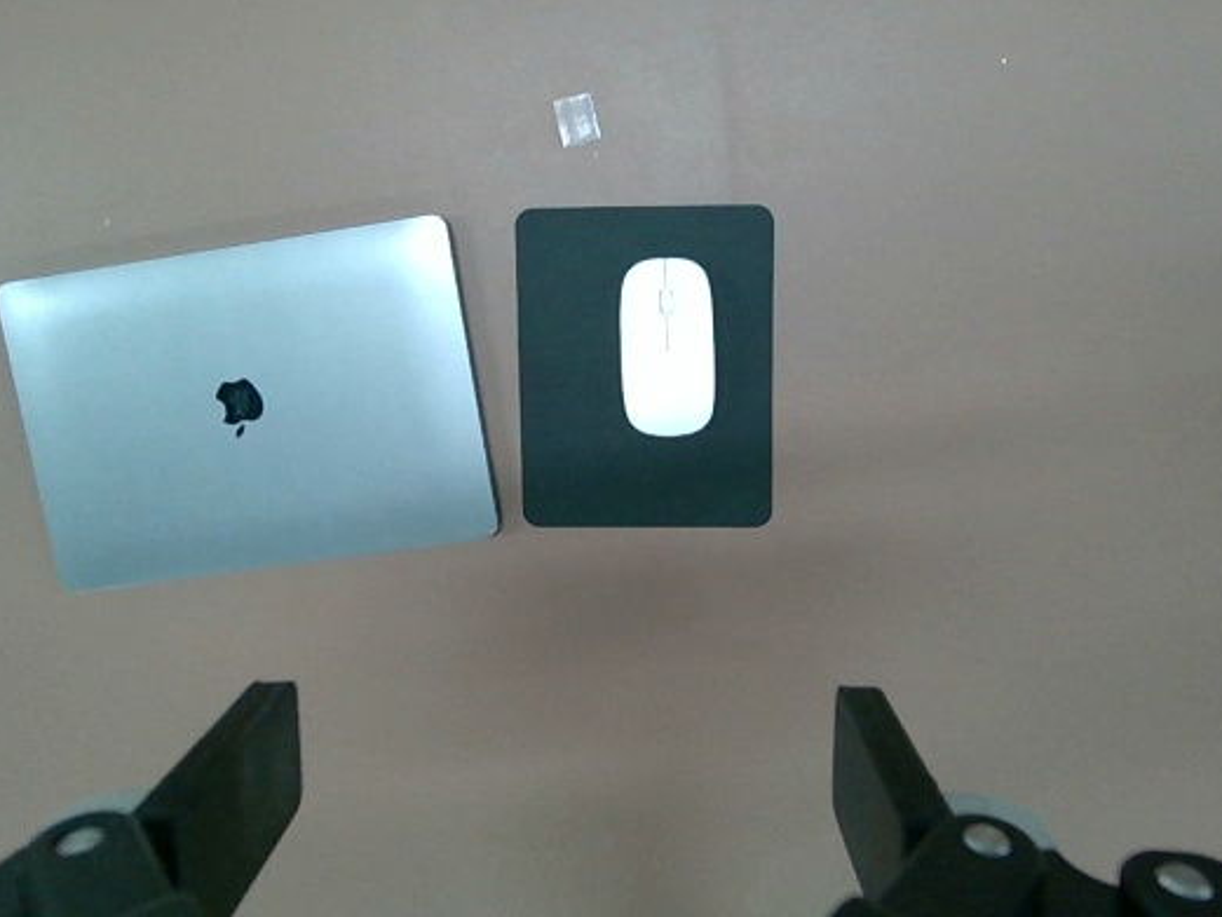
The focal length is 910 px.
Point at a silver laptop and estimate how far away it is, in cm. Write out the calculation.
Location: (247, 406)
Edges: (28, 443), (473, 373)
Size in pixels = √((473 - 28)² + (443 - 373)²) = 450 px
True size ≈ 30.6 cm
Distance = focal length · true size / size in pixels = 910 · 30.6 / 450 = 61.9 cm
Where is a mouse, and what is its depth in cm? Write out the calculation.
Location: (662, 294)
Edges: (667, 259), (667, 437)
Size in pixels = 437 - 259 = 178 px
True size ≈ 11.5 cm
Distance = focal length · true size / size in pixels = 910 · 11.5 / 178 = 58.8 cm
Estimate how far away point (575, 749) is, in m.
0.62
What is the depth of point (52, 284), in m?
0.59
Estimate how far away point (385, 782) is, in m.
0.63
